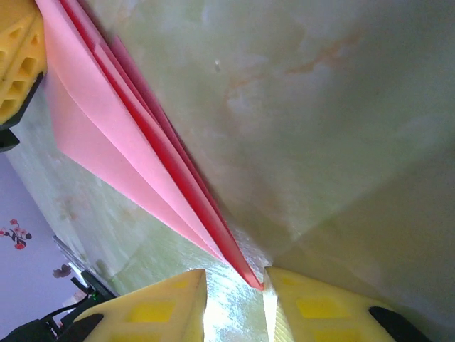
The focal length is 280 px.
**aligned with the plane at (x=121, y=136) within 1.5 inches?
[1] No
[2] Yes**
[1] No

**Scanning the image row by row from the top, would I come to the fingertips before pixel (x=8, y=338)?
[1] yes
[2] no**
[1] yes

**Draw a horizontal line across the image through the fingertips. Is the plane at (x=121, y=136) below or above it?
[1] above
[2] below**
[1] above

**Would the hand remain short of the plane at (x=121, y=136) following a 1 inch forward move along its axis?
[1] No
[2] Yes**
[2] Yes

